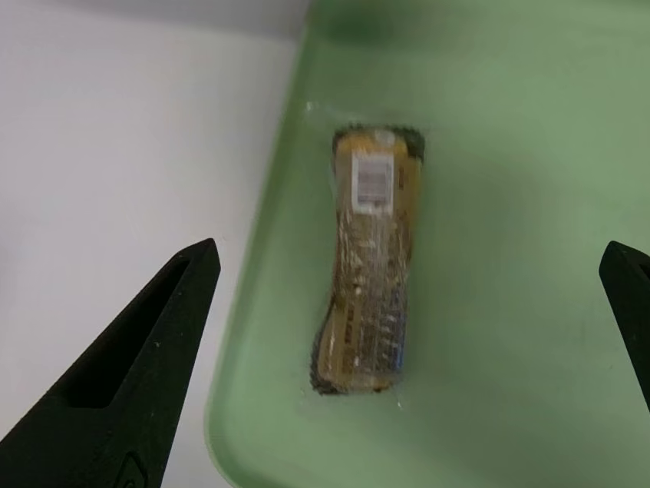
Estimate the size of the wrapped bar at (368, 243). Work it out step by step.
True size: about 11.5 cm
Endpoints: (354, 393), (380, 125)
Apparent size = sqrt((380 - 354)^2 + (393 - 125)^2) = 269 px
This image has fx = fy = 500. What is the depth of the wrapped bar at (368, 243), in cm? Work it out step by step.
Depth = focal length * true size / apparent size = 500 * 11.5 / 269 = 21.4 cm
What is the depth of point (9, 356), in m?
0.309
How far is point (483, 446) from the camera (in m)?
0.225
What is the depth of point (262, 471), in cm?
25.5
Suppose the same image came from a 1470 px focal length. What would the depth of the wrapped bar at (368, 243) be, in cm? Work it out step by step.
Depth = focal length * true size / apparent size = 1470 * 11.5 / 269 = 62.8 cm
